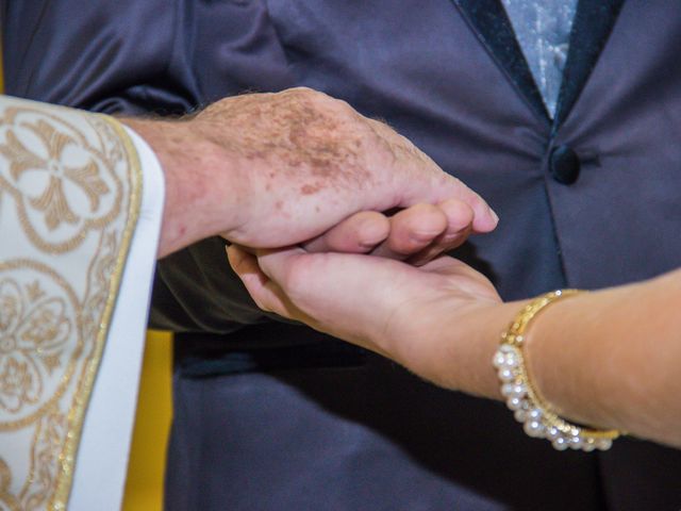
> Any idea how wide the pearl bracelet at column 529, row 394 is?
roughly 58mm
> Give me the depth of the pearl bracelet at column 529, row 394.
697mm.
